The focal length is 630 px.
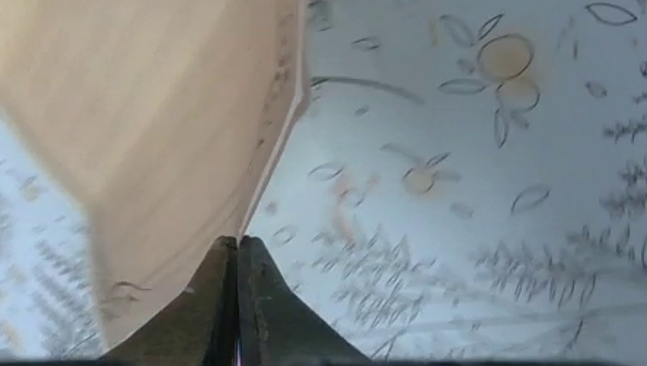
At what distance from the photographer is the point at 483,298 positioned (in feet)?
0.638

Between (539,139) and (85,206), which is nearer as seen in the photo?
(539,139)

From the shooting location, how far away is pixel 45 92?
0.229 m

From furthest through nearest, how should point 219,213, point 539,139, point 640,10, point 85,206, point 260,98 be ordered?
point 85,206 → point 219,213 → point 260,98 → point 539,139 → point 640,10

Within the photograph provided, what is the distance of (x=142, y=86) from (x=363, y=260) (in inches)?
3.73

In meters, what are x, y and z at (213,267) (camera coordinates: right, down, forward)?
(-0.021, 0.016, 0.117)

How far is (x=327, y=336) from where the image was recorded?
88mm

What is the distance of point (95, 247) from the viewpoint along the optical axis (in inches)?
10.23

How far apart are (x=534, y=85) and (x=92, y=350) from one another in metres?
0.240

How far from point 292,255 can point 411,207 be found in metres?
0.049

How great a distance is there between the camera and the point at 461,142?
17.6 centimetres

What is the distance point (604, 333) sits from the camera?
18.3cm

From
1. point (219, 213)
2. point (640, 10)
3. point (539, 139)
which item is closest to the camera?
point (640, 10)

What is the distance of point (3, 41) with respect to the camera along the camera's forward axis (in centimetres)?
21.7

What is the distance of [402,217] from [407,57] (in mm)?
49

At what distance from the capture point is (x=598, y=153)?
0.163m

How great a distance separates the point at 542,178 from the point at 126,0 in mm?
136

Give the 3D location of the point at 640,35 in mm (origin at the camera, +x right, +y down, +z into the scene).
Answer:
(69, -33, 148)

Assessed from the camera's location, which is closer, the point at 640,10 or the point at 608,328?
the point at 640,10

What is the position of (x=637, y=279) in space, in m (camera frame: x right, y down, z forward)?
(0.080, 0.025, 0.173)

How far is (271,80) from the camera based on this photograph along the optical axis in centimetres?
18.8

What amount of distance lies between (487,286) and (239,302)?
10.8 centimetres

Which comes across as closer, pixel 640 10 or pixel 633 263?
pixel 640 10
